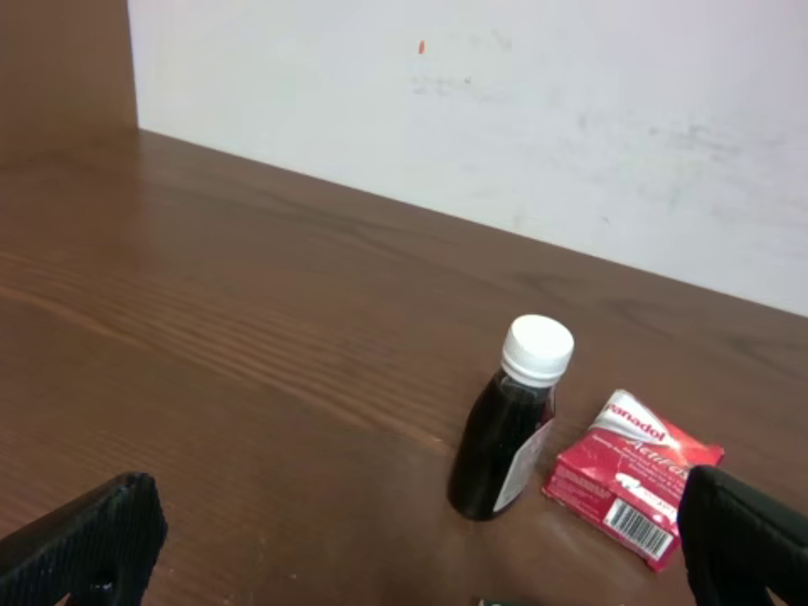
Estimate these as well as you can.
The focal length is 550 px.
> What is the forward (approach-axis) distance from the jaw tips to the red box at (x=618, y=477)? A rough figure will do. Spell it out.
fifteen centimetres
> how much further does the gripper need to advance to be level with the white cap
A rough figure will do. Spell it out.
thirteen centimetres
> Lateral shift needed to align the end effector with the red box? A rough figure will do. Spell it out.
right eleven centimetres
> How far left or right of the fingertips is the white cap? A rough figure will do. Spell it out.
right six centimetres
